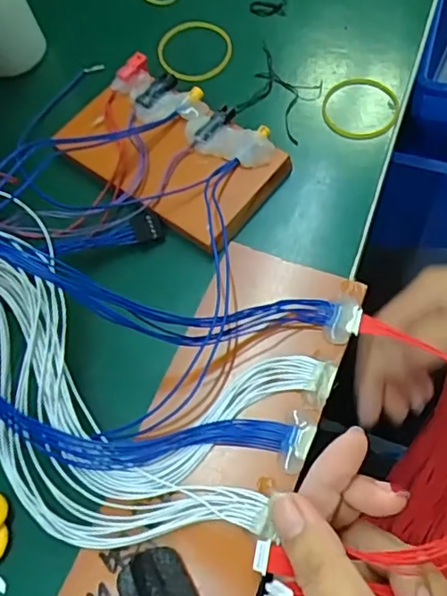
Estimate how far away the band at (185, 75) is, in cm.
37.2
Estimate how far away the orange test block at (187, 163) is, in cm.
32.3
